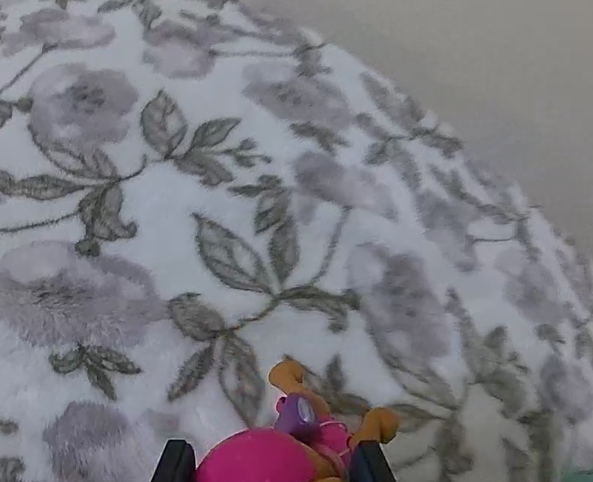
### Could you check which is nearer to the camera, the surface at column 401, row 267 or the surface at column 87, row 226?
surface at column 87, row 226

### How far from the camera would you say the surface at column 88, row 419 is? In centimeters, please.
15.6

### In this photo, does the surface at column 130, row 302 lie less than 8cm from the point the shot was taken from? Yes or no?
No.

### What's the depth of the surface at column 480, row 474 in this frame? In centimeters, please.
21.5

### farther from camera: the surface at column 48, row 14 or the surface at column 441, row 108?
surface at column 441, row 108

